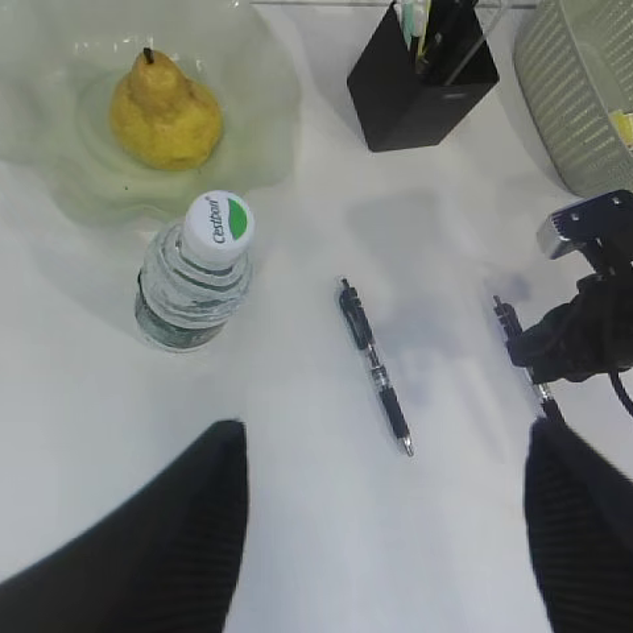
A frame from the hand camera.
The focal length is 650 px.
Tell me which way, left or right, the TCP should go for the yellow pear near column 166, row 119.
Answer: left
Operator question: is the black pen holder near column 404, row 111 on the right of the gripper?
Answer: Yes
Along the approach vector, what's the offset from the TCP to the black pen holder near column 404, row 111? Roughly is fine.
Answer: 43 centimeters in the pointing direction.
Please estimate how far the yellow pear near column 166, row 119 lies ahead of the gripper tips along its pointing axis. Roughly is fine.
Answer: Still 35 centimeters.
